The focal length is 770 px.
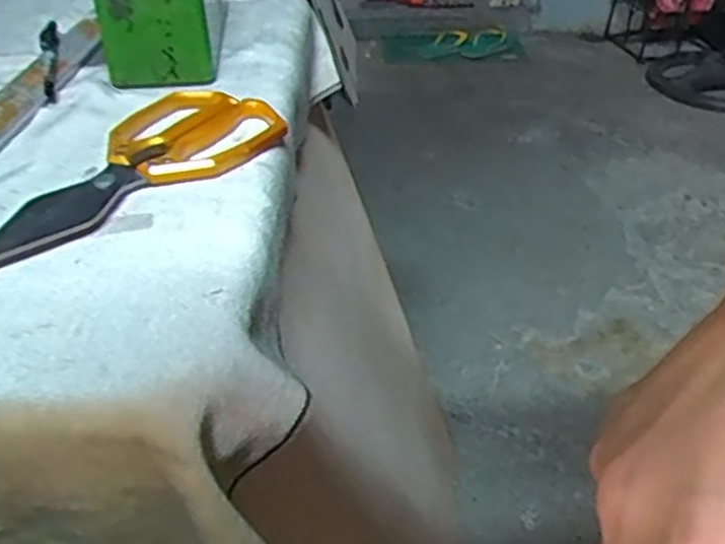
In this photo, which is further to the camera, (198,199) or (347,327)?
(347,327)

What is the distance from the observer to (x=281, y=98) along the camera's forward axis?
57.5 cm

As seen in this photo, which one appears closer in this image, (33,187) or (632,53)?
(33,187)

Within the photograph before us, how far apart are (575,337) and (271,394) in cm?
117.1

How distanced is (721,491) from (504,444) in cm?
111.1

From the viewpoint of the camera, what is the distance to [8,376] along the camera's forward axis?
34.5 cm

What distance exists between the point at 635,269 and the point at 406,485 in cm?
92.8

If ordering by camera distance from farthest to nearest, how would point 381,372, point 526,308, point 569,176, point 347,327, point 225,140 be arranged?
1. point 569,176
2. point 526,308
3. point 381,372
4. point 347,327
5. point 225,140

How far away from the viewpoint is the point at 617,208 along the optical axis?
1.847m

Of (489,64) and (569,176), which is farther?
(489,64)

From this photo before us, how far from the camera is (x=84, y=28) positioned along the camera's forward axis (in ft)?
2.269

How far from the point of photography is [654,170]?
1.976m

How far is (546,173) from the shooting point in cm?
201.4

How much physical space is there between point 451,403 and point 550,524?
0.271 meters

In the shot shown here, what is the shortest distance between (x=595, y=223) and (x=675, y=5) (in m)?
1.266

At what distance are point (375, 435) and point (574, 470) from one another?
1.774 ft

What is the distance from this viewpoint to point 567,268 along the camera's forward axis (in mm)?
1632

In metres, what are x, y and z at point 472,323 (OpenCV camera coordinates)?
(0.211, 0.098, 1.477)

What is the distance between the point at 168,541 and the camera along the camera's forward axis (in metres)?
0.364

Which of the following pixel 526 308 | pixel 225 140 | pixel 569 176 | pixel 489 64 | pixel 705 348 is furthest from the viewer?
pixel 489 64

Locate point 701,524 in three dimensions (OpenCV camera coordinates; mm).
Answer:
(77, 57, 174)

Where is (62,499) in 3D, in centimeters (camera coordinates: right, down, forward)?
(-13.3, 10.1, 34.7)

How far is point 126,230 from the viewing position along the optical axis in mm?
438
